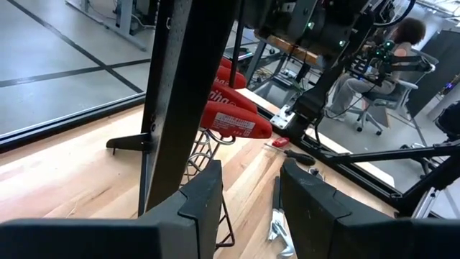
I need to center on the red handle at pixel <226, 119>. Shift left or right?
left
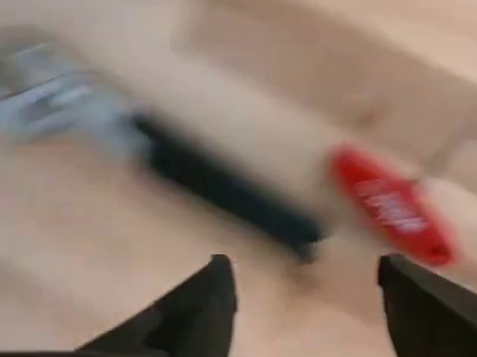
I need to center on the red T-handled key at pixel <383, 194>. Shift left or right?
right
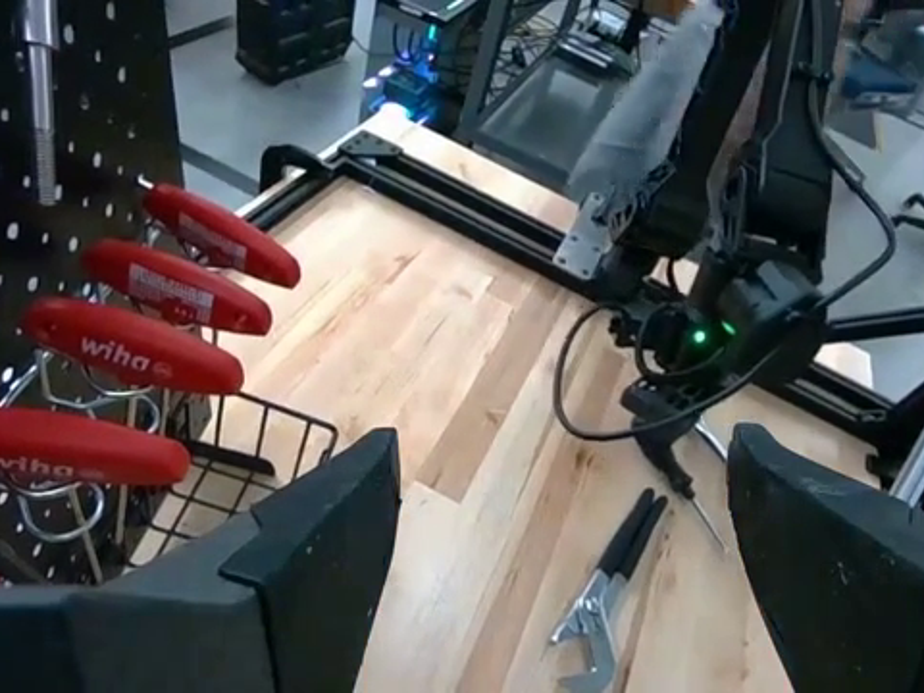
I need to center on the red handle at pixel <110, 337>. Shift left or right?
left
